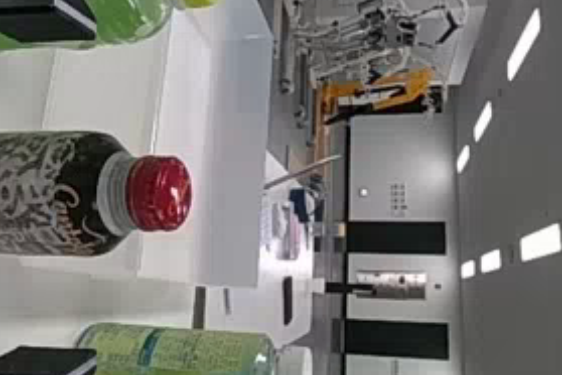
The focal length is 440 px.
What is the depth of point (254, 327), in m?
1.163
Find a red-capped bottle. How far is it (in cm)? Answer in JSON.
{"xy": [31, 194], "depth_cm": 20.4}
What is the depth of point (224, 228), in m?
0.552
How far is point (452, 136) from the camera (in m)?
10.999
